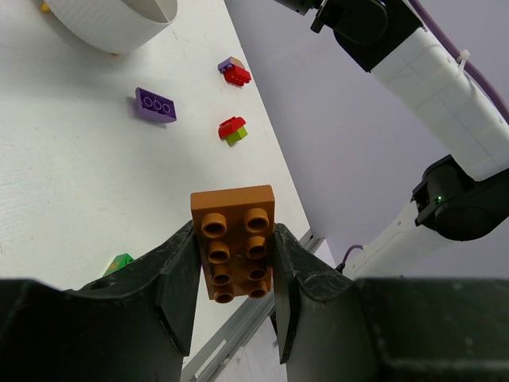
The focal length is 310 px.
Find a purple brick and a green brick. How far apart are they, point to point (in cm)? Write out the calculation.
Purple brick: pixel (156, 107), depth ≈ 42.7 cm
Green brick: pixel (241, 133), depth ≈ 59.0 cm
Offset across the image ≈ 11.3 cm
Depth offset = 59.0 − 42.7 = 16.3 cm
Straight-line distance = √(offset across the image² + depth offset²) = √(11.3² + 16.3²) = 19.8 cm
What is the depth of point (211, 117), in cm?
57.8
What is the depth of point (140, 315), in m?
0.06
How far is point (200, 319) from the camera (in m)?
0.41
